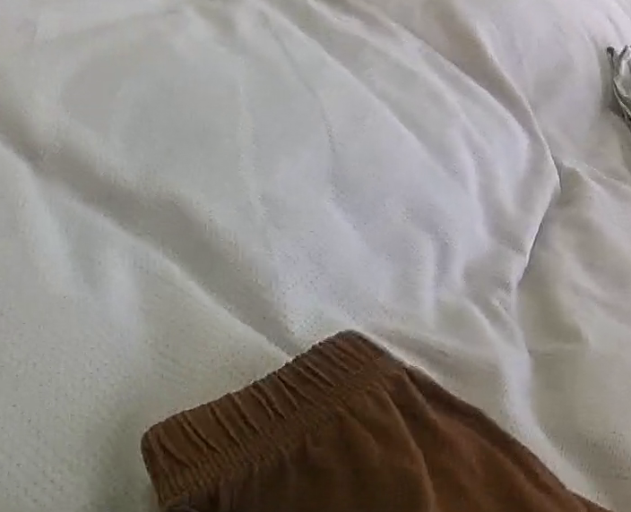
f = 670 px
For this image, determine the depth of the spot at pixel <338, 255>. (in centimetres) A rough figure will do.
about 28 centimetres

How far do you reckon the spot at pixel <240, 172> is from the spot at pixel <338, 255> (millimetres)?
about 59 millimetres

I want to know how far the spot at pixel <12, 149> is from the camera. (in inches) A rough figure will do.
about 11 inches

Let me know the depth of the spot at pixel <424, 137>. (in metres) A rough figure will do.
about 0.38 metres

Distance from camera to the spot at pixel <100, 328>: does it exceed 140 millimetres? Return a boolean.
true

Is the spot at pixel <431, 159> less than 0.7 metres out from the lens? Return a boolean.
true

